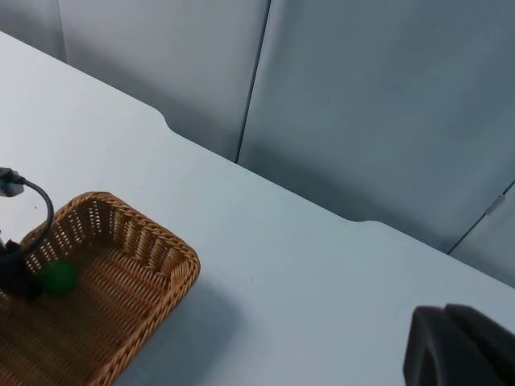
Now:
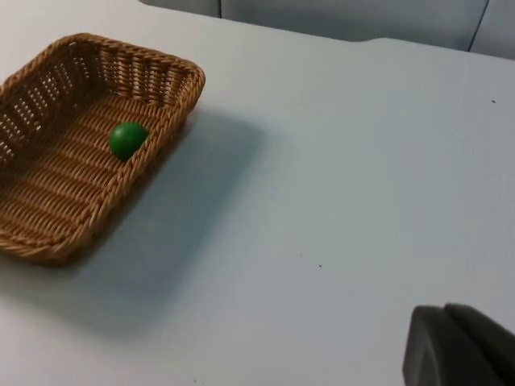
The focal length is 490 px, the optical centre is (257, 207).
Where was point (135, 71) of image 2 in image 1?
[142, 238]
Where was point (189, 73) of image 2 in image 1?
[187, 261]
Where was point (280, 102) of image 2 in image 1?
[264, 283]
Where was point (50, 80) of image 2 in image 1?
[63, 233]
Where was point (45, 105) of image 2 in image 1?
[54, 256]
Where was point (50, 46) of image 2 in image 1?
[70, 203]
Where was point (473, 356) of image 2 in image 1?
on the gripper
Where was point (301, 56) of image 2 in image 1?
[297, 229]
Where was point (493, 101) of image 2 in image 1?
hidden
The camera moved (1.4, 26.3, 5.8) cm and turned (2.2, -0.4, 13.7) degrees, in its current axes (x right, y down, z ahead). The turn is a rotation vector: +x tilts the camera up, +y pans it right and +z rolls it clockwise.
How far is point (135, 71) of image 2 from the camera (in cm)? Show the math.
In image 1: (142, 238)
Lens distortion: small
With the camera's turn undone = (142, 238) rotated by (-2.2, 0.4, -13.7) degrees = (158, 283)
Shift in y = 283 − 71 = 212 px
Pixels from centre = 283 − 207 = 76 px
Depth = (focal length × move down − pixels from centre × move ahead) ÷ shift = (490 × 26.3 − 76 × 5.8) ÷ 212 = (12887 − 440.8) ÷ 212 = 12446.2 ÷ 212 = 58.7 cm
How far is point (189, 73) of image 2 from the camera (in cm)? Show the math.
In image 1: (187, 261)
Lens distortion: small
With the camera's turn undone = (187, 261) rotated by (-2.2, 0.4, -13.7) degrees = (207, 295)
Shift in y = 295 − 73 = 222 px
Pixels from centre = 295 − 207 = 88 px
Depth = (focal length × move down − pixels from centre × move ahead) ÷ shift = (490 × 26.3 − 88 × 5.8) ÷ 222 = (12887 − 510.4) ÷ 222 = 12376.6 ÷ 222 = 55.8 cm
